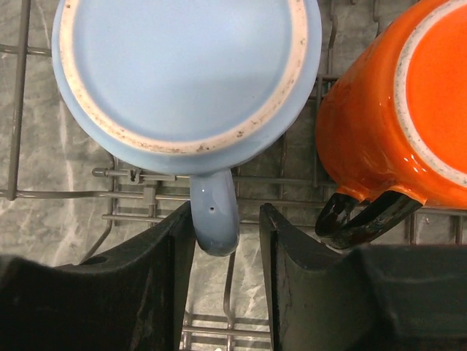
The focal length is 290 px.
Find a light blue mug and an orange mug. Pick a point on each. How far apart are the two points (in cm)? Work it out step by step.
Light blue mug: pixel (184, 87), depth ≈ 10.5 cm
Orange mug: pixel (391, 121), depth ≈ 9.8 cm
Gap across the image ≈ 7.4 cm
Depth gap = 10.5 - 9.8 = 0.7 cm
Straight-line distance = √(gap across the image² + depth gap²) = √(7.4² + 0.7²) = 7.4 cm
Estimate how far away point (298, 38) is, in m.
0.105
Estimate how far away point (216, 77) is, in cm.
10.5
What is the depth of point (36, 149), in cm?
20.5
